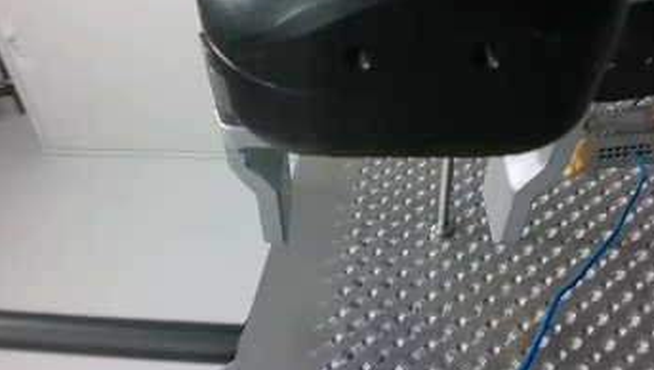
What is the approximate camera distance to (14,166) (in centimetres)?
174.3

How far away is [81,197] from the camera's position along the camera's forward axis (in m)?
1.613

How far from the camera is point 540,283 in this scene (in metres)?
0.401

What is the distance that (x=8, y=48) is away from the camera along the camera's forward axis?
1559 millimetres

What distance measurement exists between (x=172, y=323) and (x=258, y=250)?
3.288 feet

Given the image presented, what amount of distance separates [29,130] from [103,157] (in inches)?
12.99

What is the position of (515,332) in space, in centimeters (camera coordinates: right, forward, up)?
(12.2, 37.1, -9.5)

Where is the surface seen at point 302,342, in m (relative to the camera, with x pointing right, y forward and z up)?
(-0.016, 0.376, -0.102)

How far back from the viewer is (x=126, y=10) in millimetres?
1449

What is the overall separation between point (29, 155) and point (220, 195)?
63.9 centimetres

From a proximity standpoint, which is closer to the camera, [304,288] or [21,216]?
[304,288]

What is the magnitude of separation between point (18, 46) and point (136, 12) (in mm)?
359

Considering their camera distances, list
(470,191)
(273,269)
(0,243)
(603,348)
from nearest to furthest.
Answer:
(603,348), (273,269), (470,191), (0,243)

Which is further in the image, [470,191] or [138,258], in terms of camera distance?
[138,258]

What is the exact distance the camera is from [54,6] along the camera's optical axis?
57.86 inches

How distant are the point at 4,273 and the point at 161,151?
1.715 ft

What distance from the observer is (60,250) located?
1.457 meters

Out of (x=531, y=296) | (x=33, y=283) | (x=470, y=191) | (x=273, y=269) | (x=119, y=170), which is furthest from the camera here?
(x=119, y=170)

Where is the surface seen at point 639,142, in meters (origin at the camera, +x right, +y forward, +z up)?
(0.175, 0.321, 0.024)

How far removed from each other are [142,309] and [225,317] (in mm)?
193

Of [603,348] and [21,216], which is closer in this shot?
[603,348]

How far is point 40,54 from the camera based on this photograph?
5.107 feet

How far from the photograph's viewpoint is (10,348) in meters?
0.437
